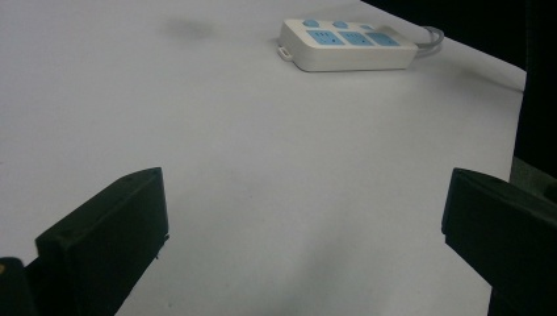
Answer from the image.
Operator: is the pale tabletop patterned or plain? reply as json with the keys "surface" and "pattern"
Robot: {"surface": "tabletop", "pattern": "plain"}
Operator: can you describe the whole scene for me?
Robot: a white power strip with blue sockets sits near the back of a plain, pale surface, with its grey cord bundled at one end. two dark gripper fingers reach in from the left and right, and the area past the surface's edge is very dark. most of the surface between the fingers is empty.
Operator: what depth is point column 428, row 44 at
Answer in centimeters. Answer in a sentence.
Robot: The camera is separated from point column 428, row 44 by 43.6 cm.
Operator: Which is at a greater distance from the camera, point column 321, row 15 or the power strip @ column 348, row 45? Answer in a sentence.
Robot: Comparing point column 321, row 15 with the power strip @ column 348, row 45, the object at greater depth is point column 321, row 15.
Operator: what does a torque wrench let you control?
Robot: how tightly a bolt is turned
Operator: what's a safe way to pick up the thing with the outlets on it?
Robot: grip the body, not the cord
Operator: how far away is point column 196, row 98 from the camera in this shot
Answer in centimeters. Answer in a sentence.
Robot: From the viewpoint of this photo, point column 196, row 98 is 23.6 cm away.
